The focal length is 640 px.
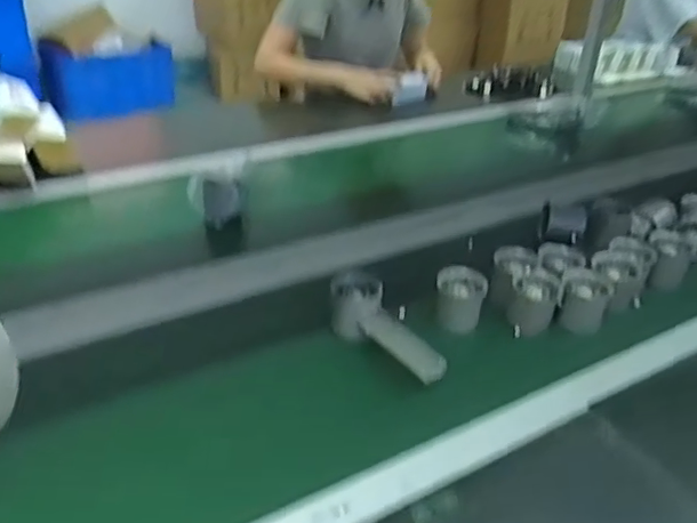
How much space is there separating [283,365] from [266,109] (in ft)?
3.242

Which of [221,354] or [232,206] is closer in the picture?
[221,354]

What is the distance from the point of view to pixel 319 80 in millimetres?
1506

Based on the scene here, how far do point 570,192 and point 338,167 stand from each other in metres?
0.723

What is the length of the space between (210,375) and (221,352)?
2.8 cm

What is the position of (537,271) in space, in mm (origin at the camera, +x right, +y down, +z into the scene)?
(221, 11, 752)

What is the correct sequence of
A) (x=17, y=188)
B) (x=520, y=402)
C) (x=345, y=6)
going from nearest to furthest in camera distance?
1. (x=520, y=402)
2. (x=17, y=188)
3. (x=345, y=6)

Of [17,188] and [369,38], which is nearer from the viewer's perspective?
[17,188]

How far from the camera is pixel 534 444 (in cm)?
54.2

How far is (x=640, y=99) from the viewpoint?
1648mm

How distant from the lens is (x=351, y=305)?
71.1 centimetres

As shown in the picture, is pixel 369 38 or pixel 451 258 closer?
pixel 451 258

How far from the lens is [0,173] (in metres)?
1.040

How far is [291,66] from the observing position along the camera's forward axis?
5.093 feet

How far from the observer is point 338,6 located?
1525mm

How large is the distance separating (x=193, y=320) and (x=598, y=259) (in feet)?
1.577

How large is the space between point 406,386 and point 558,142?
34.31 inches

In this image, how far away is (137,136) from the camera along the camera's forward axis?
1861mm

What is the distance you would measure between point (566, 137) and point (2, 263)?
1.074m

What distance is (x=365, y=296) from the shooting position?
704 mm

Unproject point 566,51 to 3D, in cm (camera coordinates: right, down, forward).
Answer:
(56.5, -54.5, 167.3)

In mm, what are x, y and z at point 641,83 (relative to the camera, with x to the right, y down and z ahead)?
(740, -449, 1626)

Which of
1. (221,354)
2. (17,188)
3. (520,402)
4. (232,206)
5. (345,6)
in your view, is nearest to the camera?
(520,402)
